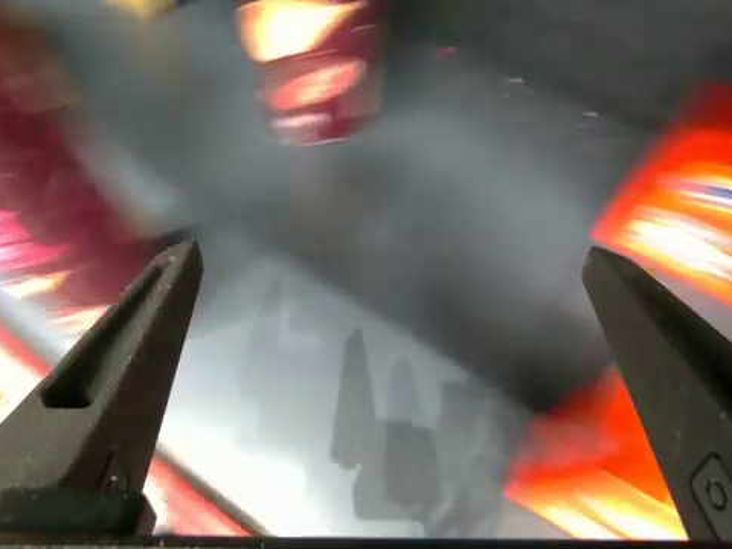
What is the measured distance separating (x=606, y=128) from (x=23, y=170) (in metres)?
0.33

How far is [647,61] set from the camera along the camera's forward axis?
0.28 meters

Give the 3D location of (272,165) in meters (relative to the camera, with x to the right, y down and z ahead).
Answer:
(-0.068, -0.079, 0.360)

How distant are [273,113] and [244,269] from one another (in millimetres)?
139

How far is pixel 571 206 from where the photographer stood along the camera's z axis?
0.34 m

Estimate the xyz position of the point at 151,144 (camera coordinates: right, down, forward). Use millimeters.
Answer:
(-160, -97, 369)

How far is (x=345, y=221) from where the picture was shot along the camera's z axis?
0.34 meters

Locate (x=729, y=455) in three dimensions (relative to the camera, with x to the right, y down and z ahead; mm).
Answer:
(54, 27, 74)

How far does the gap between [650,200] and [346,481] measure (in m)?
0.24

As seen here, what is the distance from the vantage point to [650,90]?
0.29 m

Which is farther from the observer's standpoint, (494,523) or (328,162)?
(328,162)

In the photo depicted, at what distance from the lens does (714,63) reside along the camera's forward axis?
26.8 centimetres

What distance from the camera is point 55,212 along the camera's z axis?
21.7 centimetres

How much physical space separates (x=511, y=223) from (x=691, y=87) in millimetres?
125

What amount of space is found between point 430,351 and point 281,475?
4.21 inches

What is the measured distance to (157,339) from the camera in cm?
9.4

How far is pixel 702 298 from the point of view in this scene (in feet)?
1.05

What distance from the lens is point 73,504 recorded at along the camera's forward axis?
0.06 m

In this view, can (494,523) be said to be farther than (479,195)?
No

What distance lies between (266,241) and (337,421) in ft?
0.41
